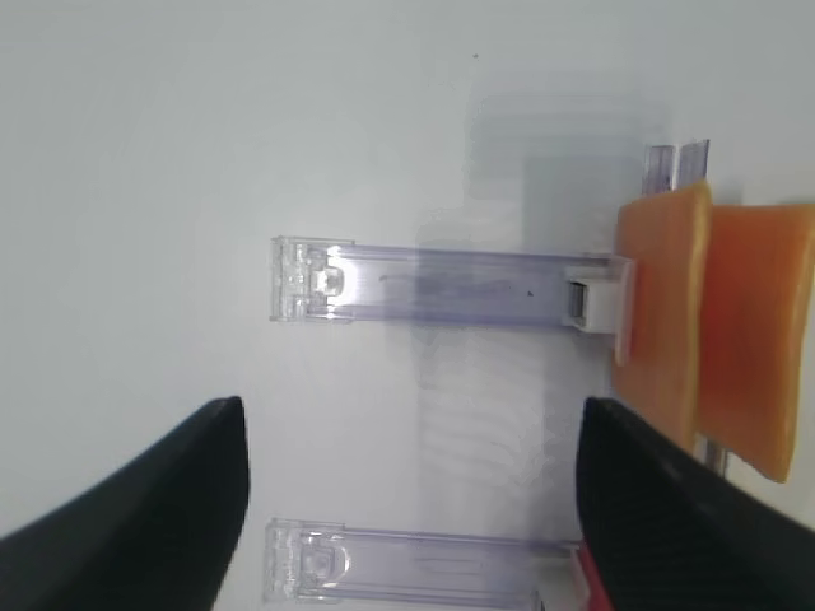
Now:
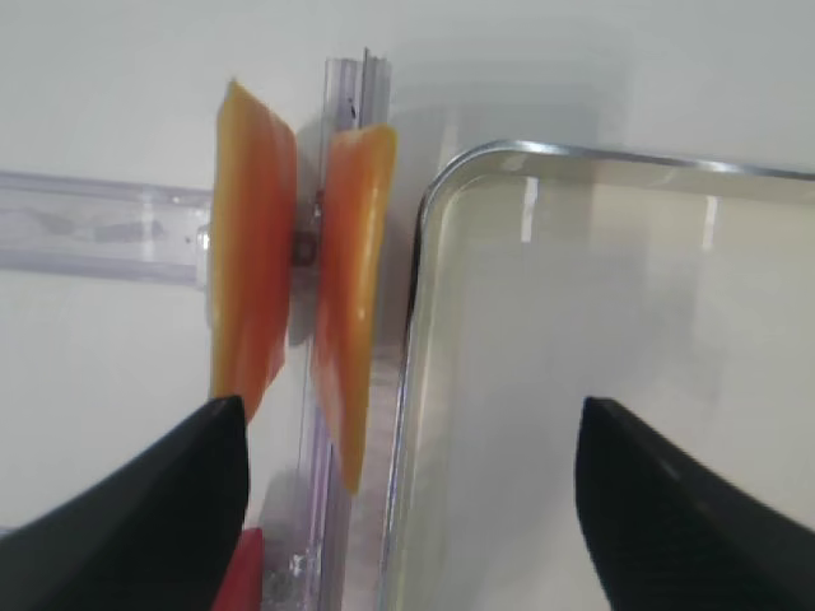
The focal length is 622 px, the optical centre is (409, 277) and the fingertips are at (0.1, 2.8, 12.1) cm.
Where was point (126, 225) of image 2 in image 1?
[484, 285]
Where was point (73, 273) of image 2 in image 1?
[440, 324]
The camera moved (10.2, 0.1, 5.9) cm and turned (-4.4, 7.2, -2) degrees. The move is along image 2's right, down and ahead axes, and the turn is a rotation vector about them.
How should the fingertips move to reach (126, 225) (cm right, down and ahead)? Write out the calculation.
In image 1: (484, 285)
Lens distortion: small
With the camera's turn undone = (484, 285) rotated by (4.4, -7.2, 2) degrees = (406, 238)
Disparity in x = 406 - 126 = 280 px
Pixels from centre = 406 - 409 = -3 px
Depth = (focal length * move right - pixels from centre * move ahead) / disparity = (622 * 10.2 - (-3) * 5.9) / 280 = (6344.4 - (-17.7)) / 280 = 6362.1 / 280 = 22.7 cm
Right of the camera = (x - centre x) * depth / focal length = (126 - 409) * 22.7 / 622 = -10.3 cm
Down from the camera = (y - centre y) * depth / focal length = (225 - 277) * 22.7 / 622 = -1.9 cm
Offset = (right, down, depth) - fingertips = (-10.3, -1.9, 22.7) - (0.1, 2.8, 12.1) = (-10.4, -4.7, 10.6) cm
Between the fingers? no
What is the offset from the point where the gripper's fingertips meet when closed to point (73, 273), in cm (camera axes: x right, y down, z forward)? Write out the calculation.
In image 1: (440, 324)
Lens distortion: small
With the camera's turn undone = (440, 324) rotated by (4.4, -7.2, 2) degrees = (361, 276)
Disparity in x = 361 - 73 = 288 px
Pixels from centre = 361 - 409 = -48 px
Depth = (focal length * move right - pixels from centre * move ahead) / disparity = (622 * 10.2 - (-48) * 5.9) / 288 = (6344.4 - (-283.2)) / 288 = 6627.6 / 288 = 23.0 cm
Right of the camera = (x - centre x) * depth / focal length = (73 - 409) * 23.0 / 622 = -12.4 cm
Down from the camera = (y - centre y) * depth / focal length = (273 - 277) * 23.0 / 622 = -0.1 cm
Offset = (right, down, depth) - fingertips = (-12.4, -0.1, 23.0) - (0.1, 2.8, 12.1) = (-12.5, -2.9, 10.9) cm
Between the fingers? no
